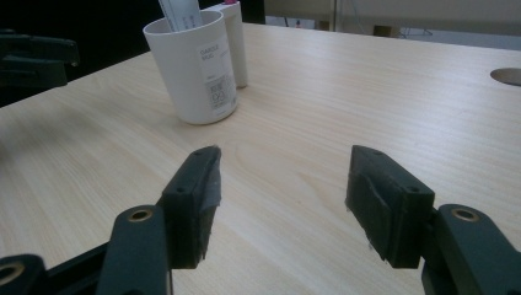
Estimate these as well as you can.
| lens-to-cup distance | 23 cm |
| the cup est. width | 7 cm |
